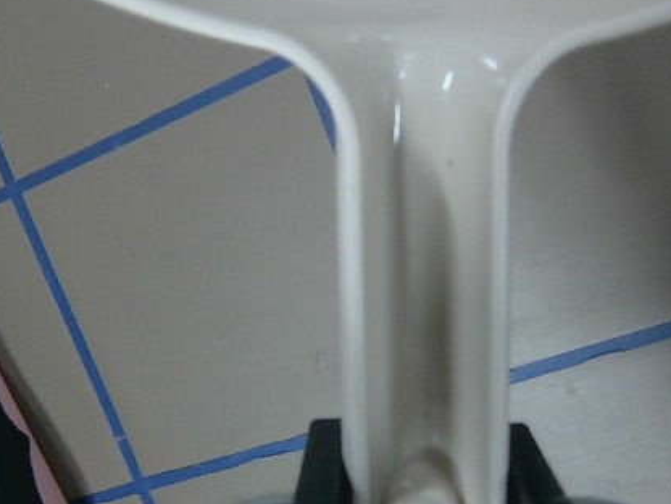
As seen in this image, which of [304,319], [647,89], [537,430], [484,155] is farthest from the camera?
[304,319]

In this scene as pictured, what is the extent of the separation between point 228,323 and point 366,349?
375 millimetres

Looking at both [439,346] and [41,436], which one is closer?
[439,346]

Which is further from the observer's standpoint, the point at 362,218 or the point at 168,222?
the point at 168,222

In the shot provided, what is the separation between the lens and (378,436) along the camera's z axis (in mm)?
135

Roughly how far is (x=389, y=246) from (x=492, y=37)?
0.136 feet

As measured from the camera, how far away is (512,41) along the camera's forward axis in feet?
0.435

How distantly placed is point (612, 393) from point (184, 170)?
0.302 m

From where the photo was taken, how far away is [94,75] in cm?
50.2

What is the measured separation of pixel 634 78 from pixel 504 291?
0.327 m

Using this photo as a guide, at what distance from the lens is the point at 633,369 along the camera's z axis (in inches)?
17.13

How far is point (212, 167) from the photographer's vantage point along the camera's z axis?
486 millimetres

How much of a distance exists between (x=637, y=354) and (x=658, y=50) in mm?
173

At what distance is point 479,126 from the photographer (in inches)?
5.27

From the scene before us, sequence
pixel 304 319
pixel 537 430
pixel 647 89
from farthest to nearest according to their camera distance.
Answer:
pixel 304 319 > pixel 537 430 > pixel 647 89

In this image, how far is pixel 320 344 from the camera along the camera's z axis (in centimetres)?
48.4

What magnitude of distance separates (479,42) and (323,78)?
1.14 inches

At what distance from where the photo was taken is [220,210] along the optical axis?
1.605 feet

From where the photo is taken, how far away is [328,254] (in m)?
0.474

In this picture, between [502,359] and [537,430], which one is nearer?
[502,359]

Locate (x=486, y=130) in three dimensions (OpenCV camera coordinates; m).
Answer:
(0.027, -0.022, 0.133)

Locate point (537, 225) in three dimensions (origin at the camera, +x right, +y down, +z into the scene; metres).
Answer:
(0.119, -0.016, 0.436)

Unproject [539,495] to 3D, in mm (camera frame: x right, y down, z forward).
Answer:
(33, 39, 118)
